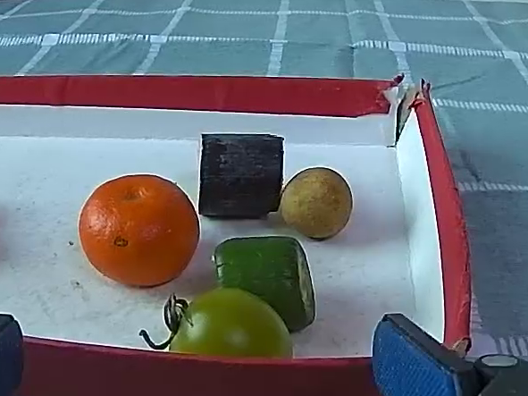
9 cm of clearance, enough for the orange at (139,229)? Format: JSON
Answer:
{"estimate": true}
